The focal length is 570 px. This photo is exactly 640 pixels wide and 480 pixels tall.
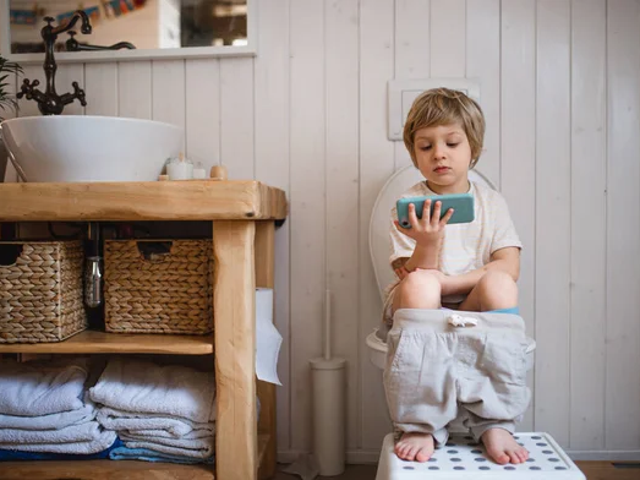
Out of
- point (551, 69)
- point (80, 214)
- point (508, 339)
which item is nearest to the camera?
point (508, 339)

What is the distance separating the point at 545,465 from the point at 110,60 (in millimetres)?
1579

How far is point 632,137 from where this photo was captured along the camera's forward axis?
1.62 m

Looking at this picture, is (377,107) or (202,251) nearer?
(202,251)

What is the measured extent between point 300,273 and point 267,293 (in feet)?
0.72

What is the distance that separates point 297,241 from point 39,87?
92 cm

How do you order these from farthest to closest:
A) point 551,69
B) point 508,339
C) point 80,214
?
point 551,69 → point 80,214 → point 508,339

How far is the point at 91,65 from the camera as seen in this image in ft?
5.77

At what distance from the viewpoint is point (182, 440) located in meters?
1.33

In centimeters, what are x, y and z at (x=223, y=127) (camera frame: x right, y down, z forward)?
(-29, -34, 173)

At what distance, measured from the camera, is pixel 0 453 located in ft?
4.54

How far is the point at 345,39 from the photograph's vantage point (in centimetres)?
167

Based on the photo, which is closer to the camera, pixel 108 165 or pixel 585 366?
pixel 108 165

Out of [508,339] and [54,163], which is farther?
[54,163]

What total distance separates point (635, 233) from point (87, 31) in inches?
64.1

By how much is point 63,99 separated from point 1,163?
247 millimetres

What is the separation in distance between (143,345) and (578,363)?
3.96ft

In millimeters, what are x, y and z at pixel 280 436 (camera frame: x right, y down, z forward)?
(-118, 594, 1730)

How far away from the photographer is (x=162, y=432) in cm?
133

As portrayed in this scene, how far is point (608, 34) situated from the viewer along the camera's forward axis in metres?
1.61

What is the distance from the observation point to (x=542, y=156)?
64.4 inches

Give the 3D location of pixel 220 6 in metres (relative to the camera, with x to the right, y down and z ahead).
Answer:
(-0.29, -0.68, 1.68)

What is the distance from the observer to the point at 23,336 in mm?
1335
